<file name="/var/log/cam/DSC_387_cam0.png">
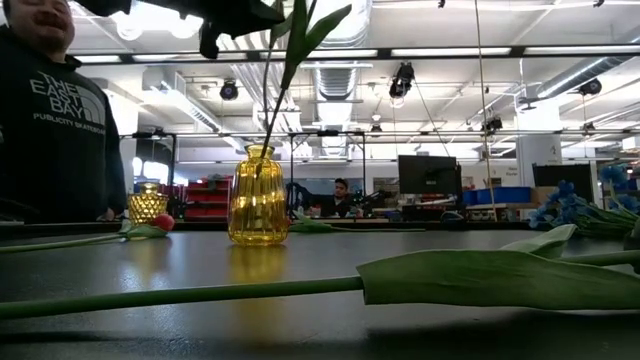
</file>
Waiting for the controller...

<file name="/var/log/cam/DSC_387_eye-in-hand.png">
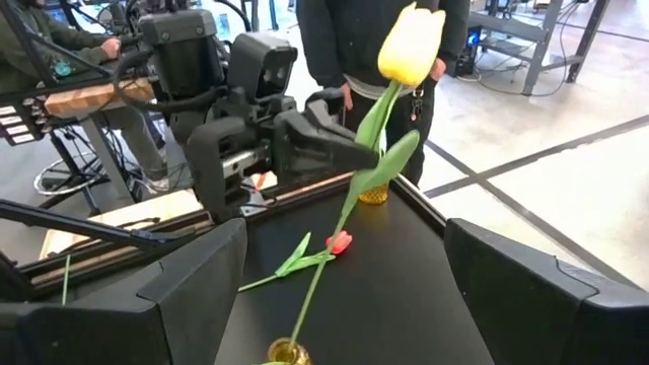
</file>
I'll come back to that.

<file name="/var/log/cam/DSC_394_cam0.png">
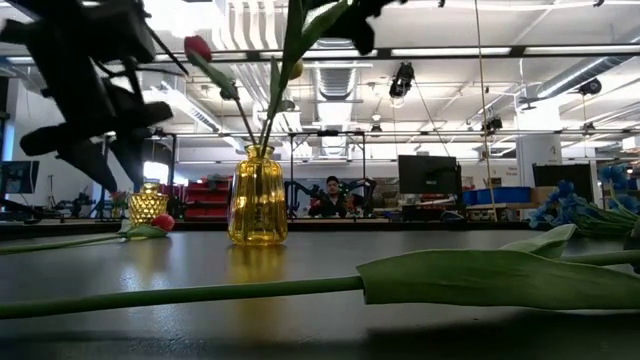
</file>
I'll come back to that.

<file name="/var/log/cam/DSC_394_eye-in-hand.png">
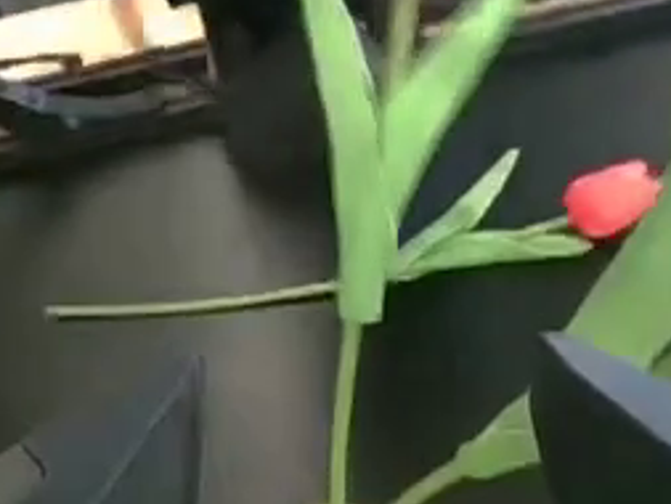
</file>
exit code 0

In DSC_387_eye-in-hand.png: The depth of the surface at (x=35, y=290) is 0.564 metres.
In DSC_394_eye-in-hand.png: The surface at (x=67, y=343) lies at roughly 0.469 metres from the camera.
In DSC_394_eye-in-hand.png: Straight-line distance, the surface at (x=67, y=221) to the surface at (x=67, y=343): 0.095 metres.
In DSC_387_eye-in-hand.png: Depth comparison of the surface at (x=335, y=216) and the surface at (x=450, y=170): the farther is the surface at (x=450, y=170).
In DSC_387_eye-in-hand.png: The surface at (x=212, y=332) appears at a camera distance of 0.079 metres.
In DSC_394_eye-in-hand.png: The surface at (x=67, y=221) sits 0.531 metres from the camera.
